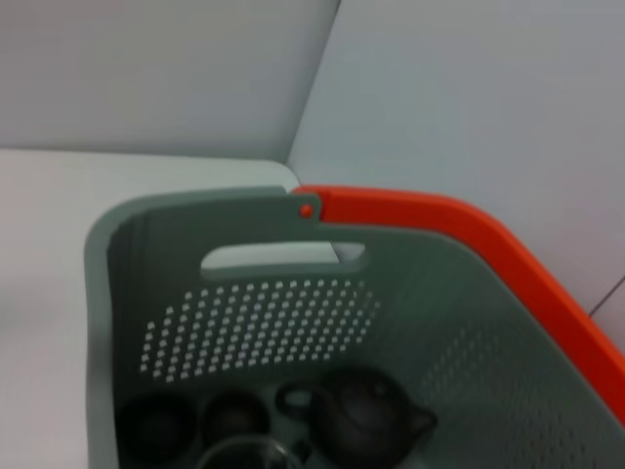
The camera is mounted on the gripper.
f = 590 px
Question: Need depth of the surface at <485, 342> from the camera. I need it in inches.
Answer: 15.3 inches.

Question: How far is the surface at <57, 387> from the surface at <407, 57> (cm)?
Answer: 38.8 centimetres.

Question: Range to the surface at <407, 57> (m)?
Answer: 0.529 metres.

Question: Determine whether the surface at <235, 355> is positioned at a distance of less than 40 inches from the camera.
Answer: Yes.

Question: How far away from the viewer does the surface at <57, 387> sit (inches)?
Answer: 16.2 inches.

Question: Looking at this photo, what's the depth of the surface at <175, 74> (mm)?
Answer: 582 millimetres.

